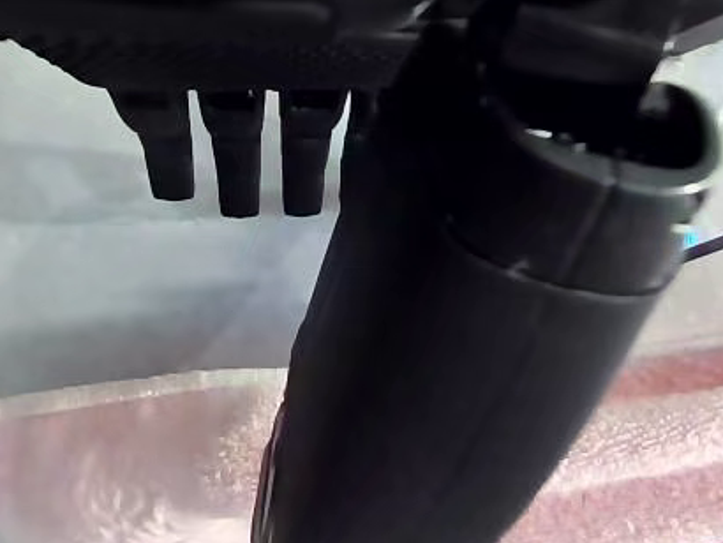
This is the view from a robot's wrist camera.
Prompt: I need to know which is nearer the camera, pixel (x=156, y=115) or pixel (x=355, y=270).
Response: Pixel (x=355, y=270)

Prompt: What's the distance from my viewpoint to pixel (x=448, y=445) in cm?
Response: Approximately 6.6 centimetres

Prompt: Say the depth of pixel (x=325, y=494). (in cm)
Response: Approximately 7.4 centimetres

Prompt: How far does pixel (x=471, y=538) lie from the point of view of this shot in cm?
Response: Approximately 7.8 centimetres

